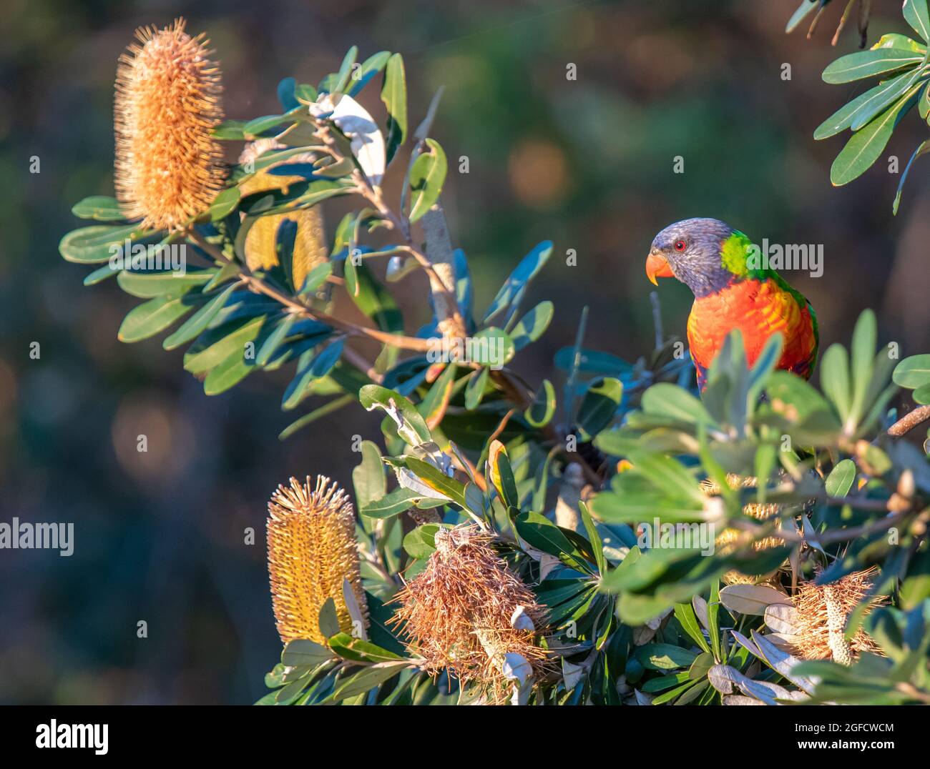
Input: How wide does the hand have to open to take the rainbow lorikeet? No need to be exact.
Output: ~7 cm
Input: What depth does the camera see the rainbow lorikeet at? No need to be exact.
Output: ~85 cm
